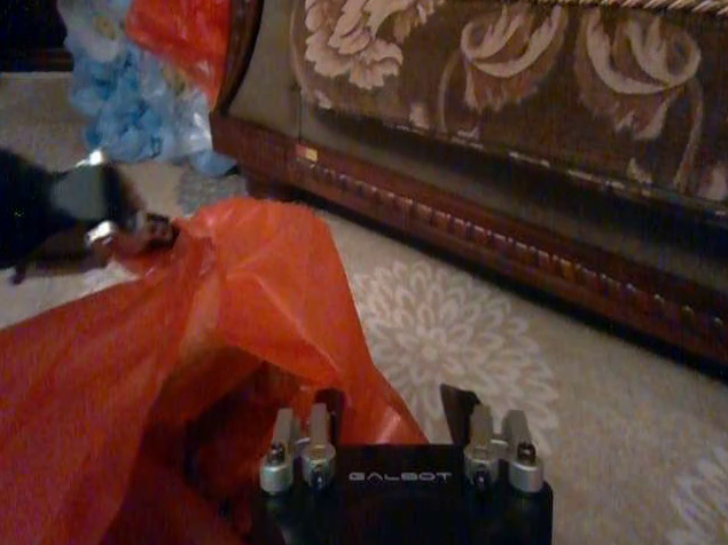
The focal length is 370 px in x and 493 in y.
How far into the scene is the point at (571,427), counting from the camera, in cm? 59.6 cm
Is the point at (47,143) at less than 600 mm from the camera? Nope
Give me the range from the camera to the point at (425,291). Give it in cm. 79.6 cm
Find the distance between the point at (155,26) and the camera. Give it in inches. 38.3 in
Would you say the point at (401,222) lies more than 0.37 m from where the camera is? Yep
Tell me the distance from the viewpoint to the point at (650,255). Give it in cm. 59.6 cm
